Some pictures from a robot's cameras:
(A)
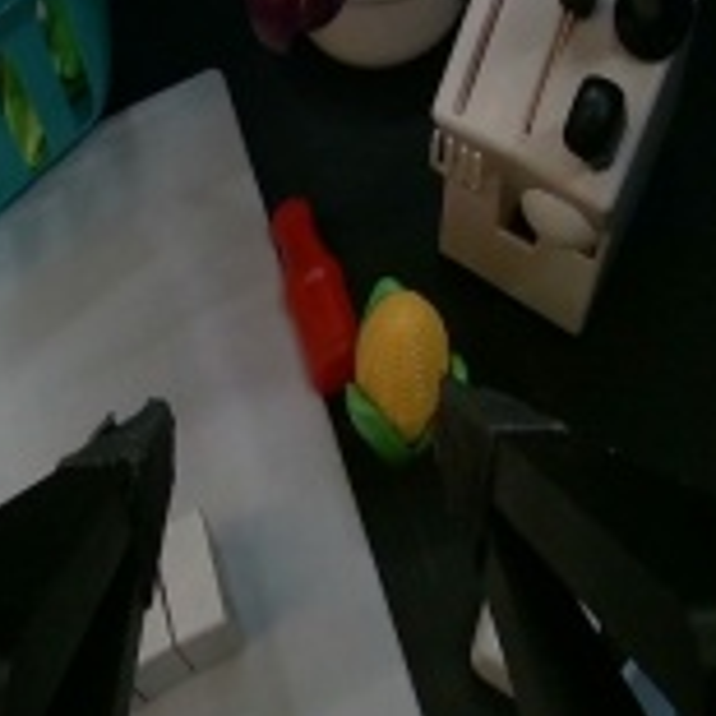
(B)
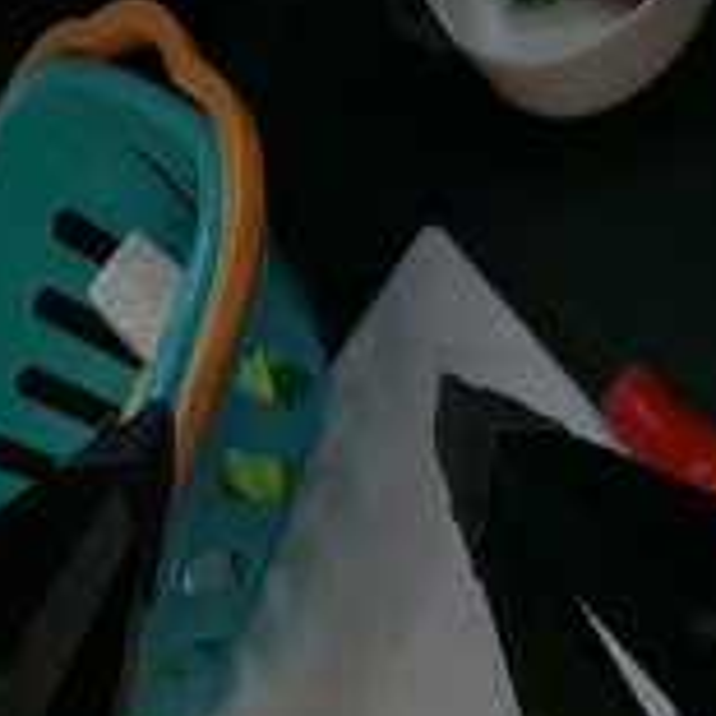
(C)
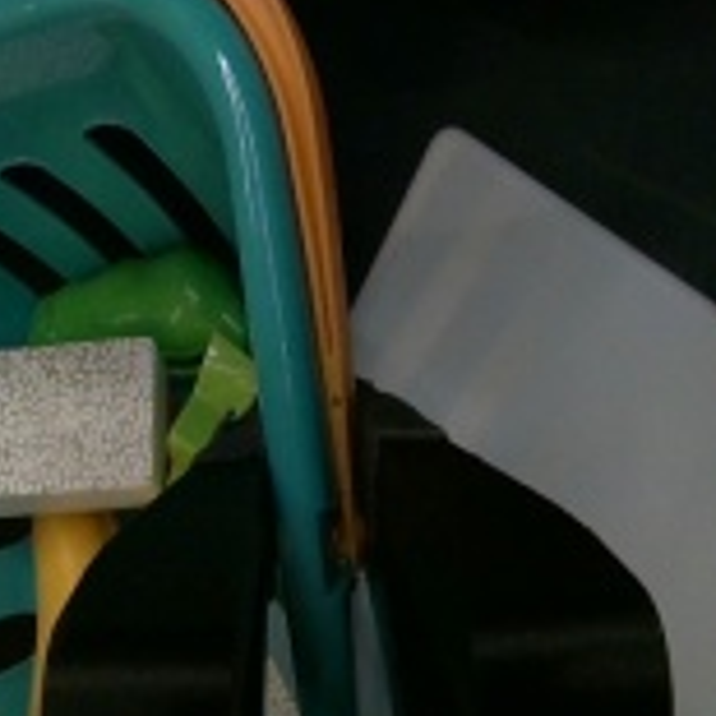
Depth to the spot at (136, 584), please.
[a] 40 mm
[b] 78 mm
b
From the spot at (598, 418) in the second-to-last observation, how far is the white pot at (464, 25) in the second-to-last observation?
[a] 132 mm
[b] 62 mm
a
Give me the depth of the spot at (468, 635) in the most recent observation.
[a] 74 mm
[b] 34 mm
a
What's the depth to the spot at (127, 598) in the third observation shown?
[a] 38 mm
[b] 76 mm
b
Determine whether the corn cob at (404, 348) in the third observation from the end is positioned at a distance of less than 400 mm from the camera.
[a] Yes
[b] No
a
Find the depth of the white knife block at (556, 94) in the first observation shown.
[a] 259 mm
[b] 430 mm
a
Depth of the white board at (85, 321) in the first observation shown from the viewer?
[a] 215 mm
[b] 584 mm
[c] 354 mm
c
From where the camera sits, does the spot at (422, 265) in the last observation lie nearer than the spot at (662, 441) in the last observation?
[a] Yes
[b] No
b
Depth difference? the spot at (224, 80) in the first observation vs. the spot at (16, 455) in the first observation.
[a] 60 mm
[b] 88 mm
b
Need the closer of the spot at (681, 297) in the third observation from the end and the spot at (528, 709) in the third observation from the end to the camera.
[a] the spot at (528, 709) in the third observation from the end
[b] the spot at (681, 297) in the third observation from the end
a
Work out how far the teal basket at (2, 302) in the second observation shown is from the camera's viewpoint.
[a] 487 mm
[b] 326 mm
b
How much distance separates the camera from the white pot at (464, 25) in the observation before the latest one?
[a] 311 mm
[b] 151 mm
a
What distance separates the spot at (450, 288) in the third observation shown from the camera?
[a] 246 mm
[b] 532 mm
a
